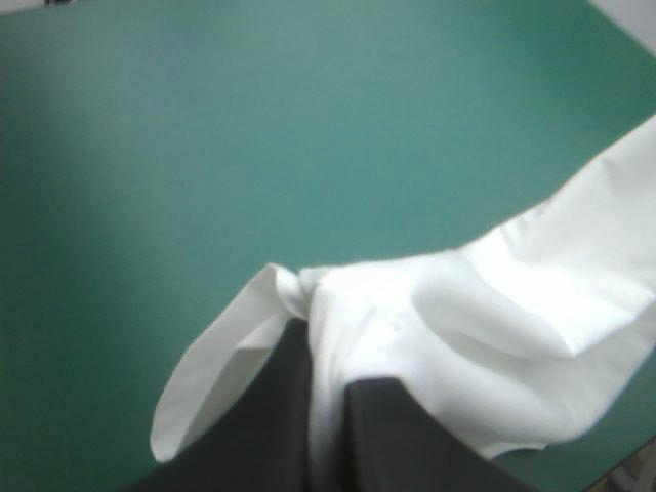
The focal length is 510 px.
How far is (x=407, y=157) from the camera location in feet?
1.847

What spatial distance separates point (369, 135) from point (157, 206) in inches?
9.51

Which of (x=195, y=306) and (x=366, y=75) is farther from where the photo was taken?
(x=366, y=75)

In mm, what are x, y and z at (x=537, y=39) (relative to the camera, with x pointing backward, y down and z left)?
(-699, -248, -292)

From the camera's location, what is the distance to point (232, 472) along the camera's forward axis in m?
0.062

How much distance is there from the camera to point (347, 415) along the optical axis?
0.082 m

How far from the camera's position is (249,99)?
0.575 m

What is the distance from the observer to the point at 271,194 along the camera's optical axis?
512 mm

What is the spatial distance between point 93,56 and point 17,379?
35.7cm

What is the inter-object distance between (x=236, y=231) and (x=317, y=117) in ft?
0.570

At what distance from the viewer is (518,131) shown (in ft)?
1.988

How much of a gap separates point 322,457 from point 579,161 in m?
0.597

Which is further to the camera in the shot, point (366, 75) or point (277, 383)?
point (366, 75)

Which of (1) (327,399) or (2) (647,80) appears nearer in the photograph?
(1) (327,399)

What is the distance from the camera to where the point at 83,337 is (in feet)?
1.372

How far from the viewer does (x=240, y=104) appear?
569 millimetres

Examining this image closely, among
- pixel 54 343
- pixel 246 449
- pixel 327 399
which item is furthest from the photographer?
pixel 54 343

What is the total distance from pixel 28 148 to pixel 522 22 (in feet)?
2.096

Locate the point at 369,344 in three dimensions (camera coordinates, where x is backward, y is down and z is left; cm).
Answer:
(-10.2, 2.5, -0.9)

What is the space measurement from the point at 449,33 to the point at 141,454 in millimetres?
602

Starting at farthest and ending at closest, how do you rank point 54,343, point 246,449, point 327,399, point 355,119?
point 355,119
point 54,343
point 327,399
point 246,449

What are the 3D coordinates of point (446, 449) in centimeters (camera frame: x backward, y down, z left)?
(-6.8, 3.0, -1.6)

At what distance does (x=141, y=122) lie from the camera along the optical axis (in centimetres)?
53.8
